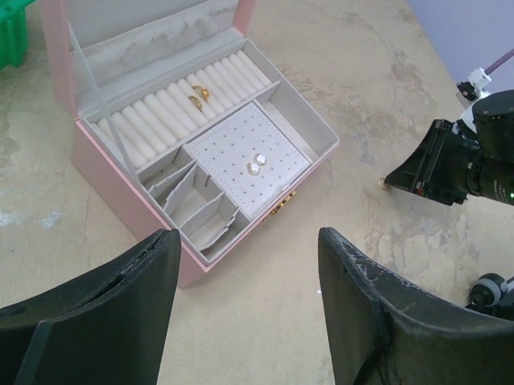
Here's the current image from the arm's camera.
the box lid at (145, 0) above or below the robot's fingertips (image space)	Above.
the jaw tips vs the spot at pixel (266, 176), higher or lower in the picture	Lower.
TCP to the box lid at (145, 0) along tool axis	243 millimeters.
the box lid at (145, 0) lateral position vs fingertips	95 millimeters left.
